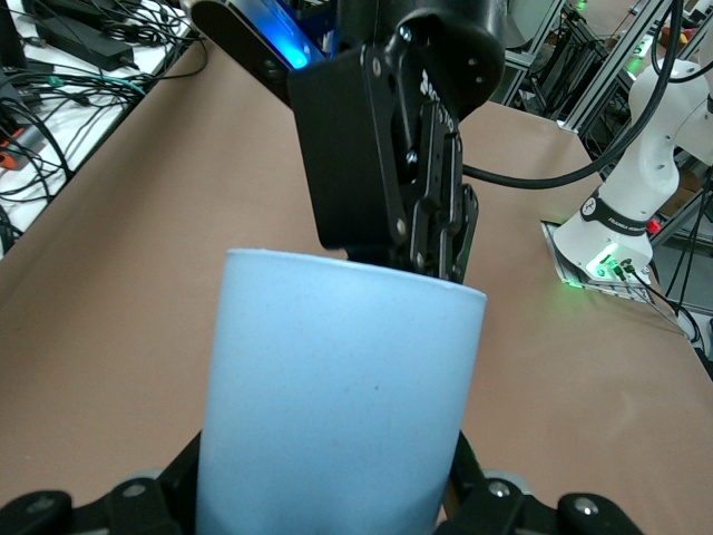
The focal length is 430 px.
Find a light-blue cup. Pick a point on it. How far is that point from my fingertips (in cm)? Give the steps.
Where the fingertips would meet: pixel (332, 435), depth ≈ 16.4 cm
Light-blue cup: pixel (342, 362), depth ≈ 9.6 cm
Forward = object depth - fingertip depth = 9.6 - 16.4 = -6.8 cm
Right of the fingertips ≈ 0.6 cm
Down from the fingertips ≈ -4.2 cm
Distance = √(forward² + right² + down²) = √((-6.8)² + 0.6² + (-4.2)²) = 8.0 cm
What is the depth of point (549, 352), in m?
0.739
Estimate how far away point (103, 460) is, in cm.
45.8
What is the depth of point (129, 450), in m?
0.470
